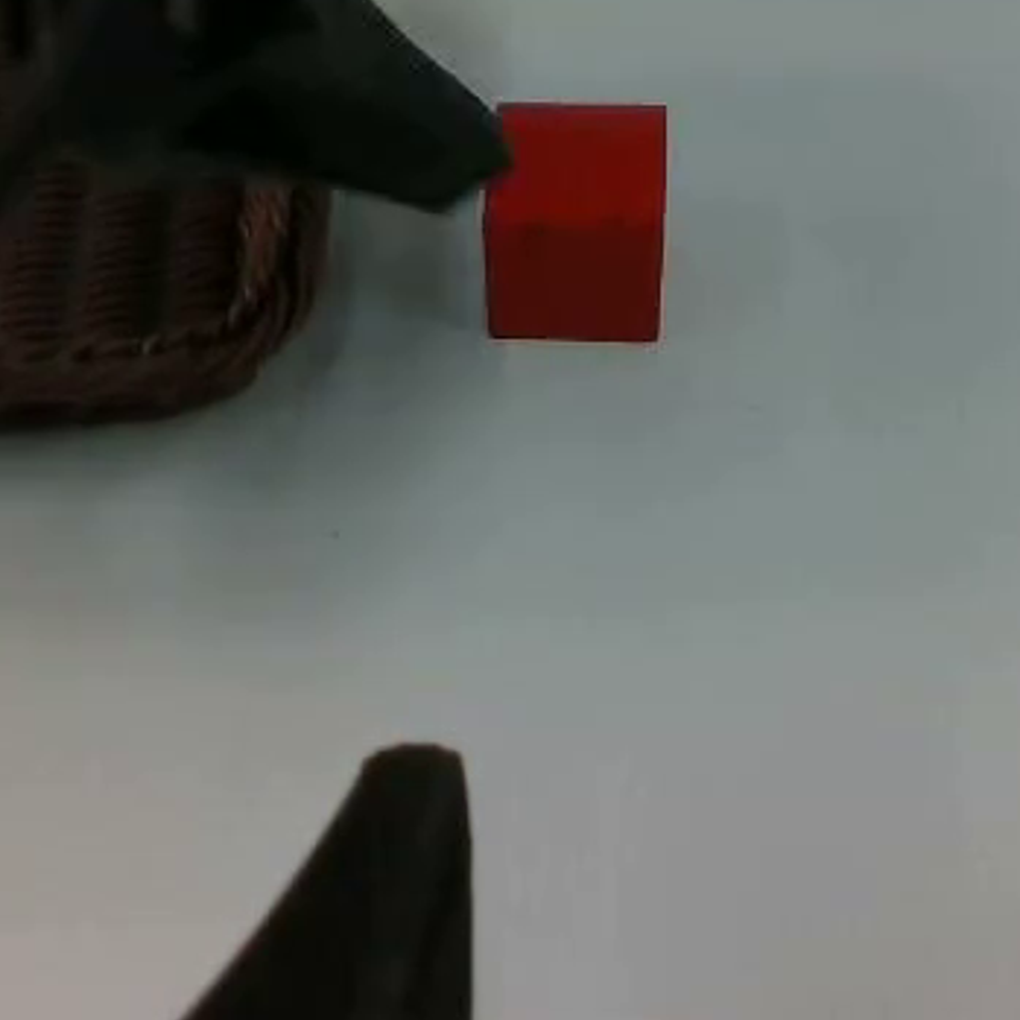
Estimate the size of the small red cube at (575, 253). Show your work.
True size ≈ 6.6 cm
Edges: (575, 106), (575, 340)
Apparent size = 340 - 106 = 234 px
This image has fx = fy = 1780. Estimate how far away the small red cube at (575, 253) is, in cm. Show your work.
Distance = focal length × true size / apparent size = 1780 × 6.6 / 234 = 50.2 cm
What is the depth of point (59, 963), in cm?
39.4
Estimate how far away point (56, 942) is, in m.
0.397
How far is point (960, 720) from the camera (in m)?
0.428
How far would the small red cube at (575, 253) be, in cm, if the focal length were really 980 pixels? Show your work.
Distance = focal length × true size / apparent size = 980 × 6.6 / 234 = 27.6 cm
